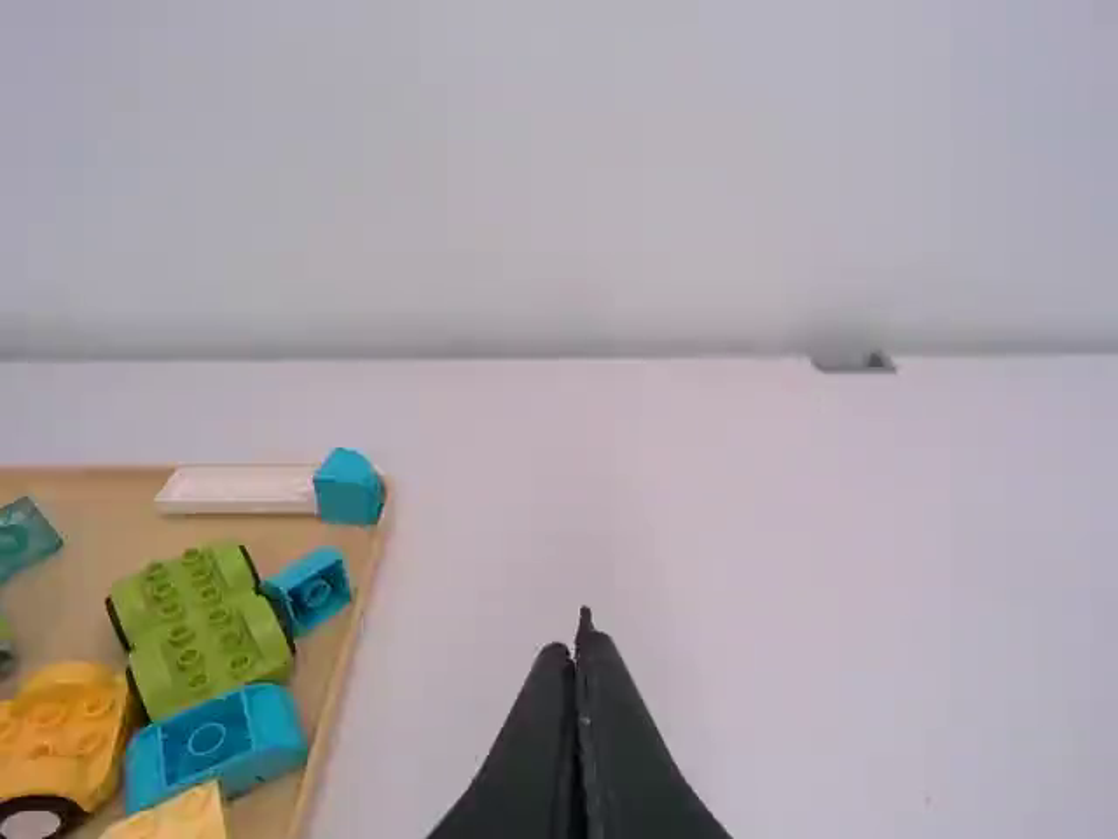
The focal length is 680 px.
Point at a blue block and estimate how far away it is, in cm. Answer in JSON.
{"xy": [241, 738], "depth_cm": 25.9}
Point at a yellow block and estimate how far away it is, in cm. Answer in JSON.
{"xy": [200, 803], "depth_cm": 23.7}
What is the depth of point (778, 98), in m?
0.490
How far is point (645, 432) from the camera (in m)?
0.474
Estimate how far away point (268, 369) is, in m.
0.544
